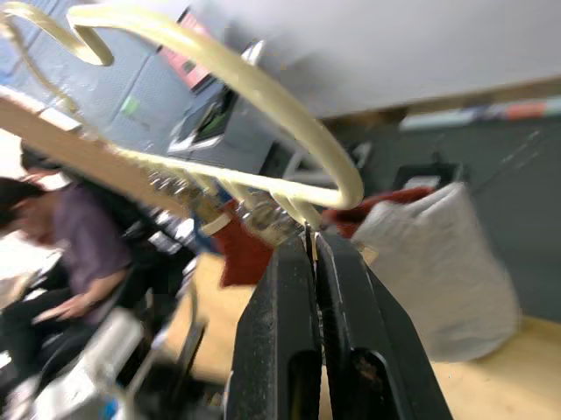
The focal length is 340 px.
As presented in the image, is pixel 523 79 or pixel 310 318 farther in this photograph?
pixel 523 79

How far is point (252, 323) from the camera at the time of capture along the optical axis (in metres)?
0.066

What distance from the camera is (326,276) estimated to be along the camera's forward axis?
0.079 metres

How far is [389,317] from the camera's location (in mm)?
66

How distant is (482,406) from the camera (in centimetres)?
26.8

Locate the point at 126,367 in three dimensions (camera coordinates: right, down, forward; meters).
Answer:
(-0.112, 0.116, 0.245)

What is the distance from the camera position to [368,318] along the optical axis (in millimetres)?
65

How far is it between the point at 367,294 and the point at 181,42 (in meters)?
0.061

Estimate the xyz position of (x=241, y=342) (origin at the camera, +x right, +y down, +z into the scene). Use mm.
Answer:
(-7, 25, 63)

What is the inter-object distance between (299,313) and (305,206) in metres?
0.041

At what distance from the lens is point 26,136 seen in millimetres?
456

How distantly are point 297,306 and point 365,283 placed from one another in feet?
0.053

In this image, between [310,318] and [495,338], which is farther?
[495,338]

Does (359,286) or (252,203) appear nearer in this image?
(359,286)

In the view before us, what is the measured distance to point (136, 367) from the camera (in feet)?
0.812

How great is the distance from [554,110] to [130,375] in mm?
1166

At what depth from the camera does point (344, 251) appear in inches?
3.19
